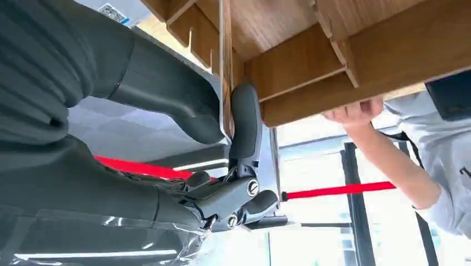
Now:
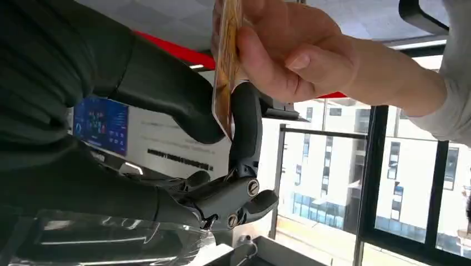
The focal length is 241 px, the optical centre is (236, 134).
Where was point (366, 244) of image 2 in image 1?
out of view
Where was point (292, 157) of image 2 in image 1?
[281, 255]
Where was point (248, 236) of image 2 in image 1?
out of view
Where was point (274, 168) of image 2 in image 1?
out of view
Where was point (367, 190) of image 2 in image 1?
out of view
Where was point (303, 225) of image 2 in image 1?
out of view
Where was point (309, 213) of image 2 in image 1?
out of view
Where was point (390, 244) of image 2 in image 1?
out of view
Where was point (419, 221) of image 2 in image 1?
out of view
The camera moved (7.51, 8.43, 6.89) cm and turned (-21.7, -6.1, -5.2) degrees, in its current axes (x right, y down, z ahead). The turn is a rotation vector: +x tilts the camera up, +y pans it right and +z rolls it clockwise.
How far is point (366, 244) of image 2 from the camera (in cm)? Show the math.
In image 1: out of view, so can't triangulate
Estimated depth ≈ 293.9 cm
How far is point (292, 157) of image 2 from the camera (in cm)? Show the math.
In image 1: (281, 255)
Lens distortion: small
Corrected for the turn = (281, 255) rotated by (21.7, 6.1, 5.2) degrees = (296, 161)
Disparity in x = 296 - 292 = 4 px, too small to triangulate
Estimated depth ≈ 363.4 cm
